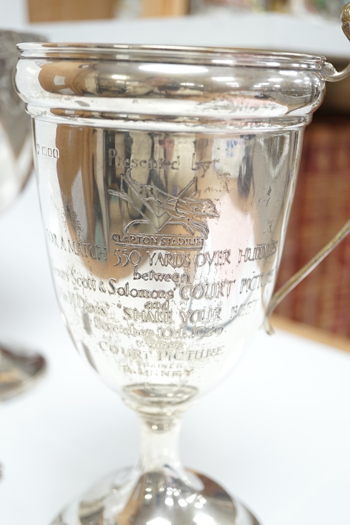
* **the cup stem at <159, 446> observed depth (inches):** 13.3
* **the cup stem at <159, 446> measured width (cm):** 1.5
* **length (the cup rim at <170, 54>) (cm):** 9.3
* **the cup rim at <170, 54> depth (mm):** 249
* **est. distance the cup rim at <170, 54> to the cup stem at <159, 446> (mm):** 163
